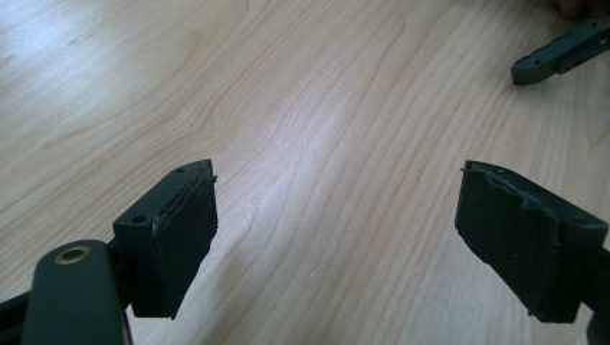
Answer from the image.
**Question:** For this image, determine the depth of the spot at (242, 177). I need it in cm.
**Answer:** 14.5 cm

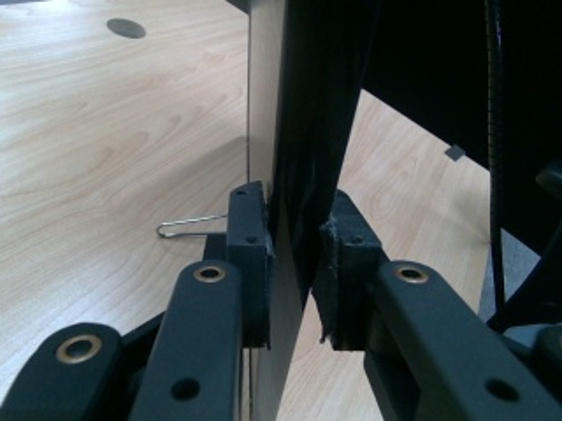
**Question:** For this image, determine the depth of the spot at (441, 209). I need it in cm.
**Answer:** 47.2 cm

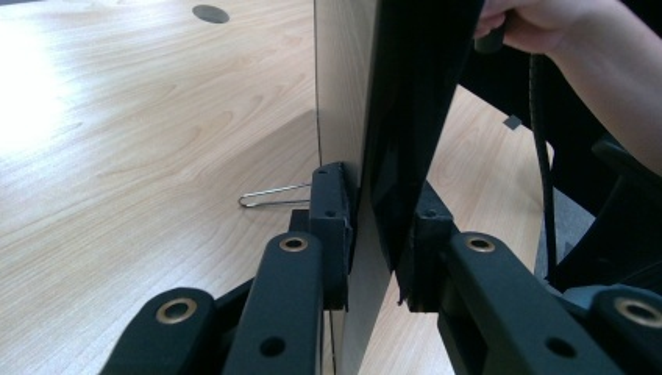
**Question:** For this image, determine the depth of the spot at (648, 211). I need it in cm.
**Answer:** 36.4 cm

